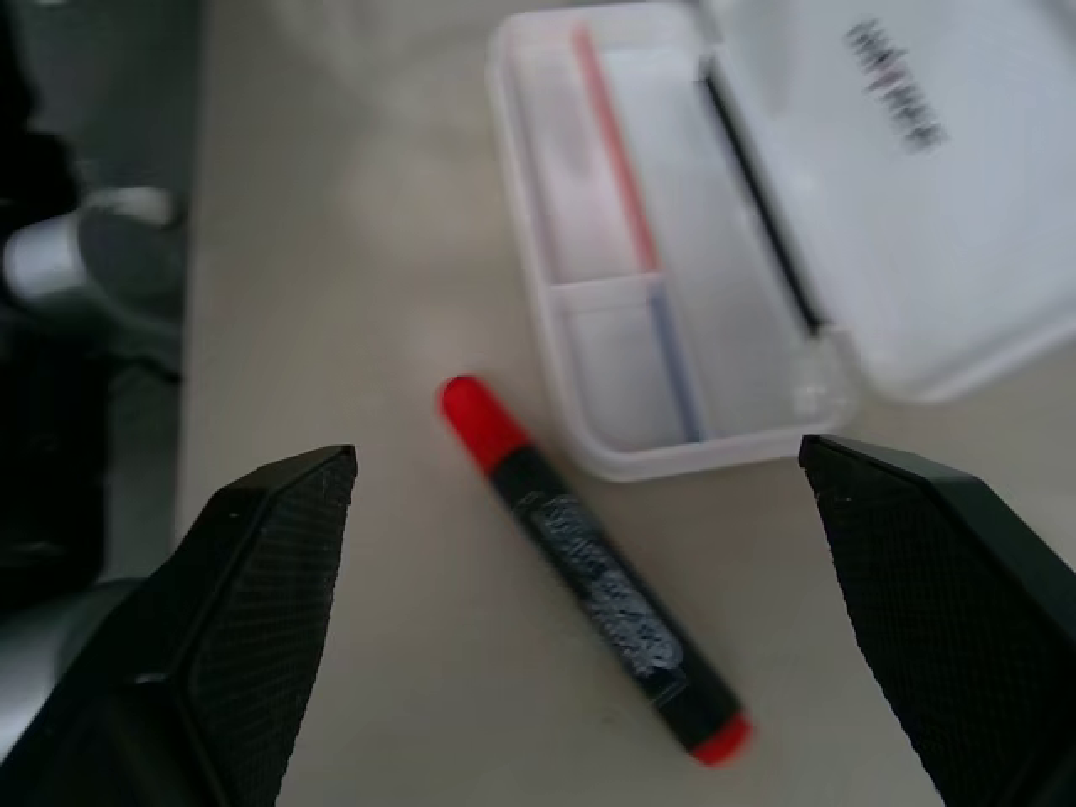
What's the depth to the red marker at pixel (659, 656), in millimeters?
Roughly 167 millimeters.

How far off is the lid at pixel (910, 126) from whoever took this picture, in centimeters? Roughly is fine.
Close to 19 centimeters.

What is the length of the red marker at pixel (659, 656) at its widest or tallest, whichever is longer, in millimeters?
Around 128 millimeters, longest side.

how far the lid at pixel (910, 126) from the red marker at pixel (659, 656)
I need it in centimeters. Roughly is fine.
Somewhere around 16 centimeters.

